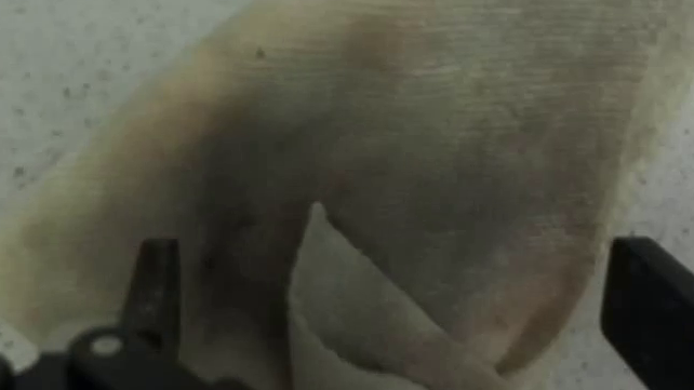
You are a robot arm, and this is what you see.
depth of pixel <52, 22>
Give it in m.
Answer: About 0.162 m.
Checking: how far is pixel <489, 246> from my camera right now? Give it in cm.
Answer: 20.0 cm from the camera.
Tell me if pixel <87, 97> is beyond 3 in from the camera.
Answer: yep
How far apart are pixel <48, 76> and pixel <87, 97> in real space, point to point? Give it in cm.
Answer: ~1.0 cm
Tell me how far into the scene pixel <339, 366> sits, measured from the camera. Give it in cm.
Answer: Pixel <339, 366> sits about 19.0 cm away.
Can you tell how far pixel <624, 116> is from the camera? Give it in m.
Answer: Around 0.192 m.
